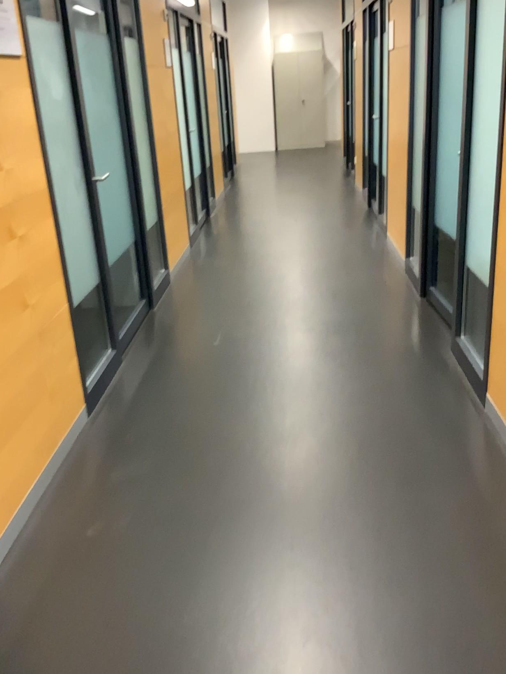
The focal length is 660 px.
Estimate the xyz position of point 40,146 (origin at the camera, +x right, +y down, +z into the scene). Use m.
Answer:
(-0.85, -0.76, 2.59)

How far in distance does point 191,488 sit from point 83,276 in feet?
3.97

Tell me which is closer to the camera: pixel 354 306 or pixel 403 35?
pixel 354 306

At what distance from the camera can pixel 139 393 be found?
10.9ft

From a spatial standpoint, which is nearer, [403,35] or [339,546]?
[339,546]

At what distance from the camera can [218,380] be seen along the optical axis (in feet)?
11.1

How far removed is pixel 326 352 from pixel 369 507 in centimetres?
138

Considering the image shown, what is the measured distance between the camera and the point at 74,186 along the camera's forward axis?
122 inches

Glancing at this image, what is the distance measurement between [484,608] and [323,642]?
1.52ft

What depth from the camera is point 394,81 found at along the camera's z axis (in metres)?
4.83

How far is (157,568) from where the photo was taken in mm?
2094

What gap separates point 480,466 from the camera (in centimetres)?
252

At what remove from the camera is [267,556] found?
212cm

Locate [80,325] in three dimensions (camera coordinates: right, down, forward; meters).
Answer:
(-0.80, -0.05, 3.03)

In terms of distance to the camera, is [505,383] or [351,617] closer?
[351,617]

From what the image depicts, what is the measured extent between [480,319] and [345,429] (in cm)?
74

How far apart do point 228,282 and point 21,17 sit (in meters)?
2.70

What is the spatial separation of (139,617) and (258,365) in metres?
1.78

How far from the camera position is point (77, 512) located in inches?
94.5

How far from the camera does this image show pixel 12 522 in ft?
7.64

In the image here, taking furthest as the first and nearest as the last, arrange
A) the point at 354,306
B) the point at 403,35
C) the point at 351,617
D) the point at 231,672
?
the point at 403,35 > the point at 354,306 > the point at 351,617 > the point at 231,672

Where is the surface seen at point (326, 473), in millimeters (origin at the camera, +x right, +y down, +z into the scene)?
(282, 520, 2543)

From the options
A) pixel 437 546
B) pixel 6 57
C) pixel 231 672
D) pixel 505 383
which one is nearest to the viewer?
pixel 231 672
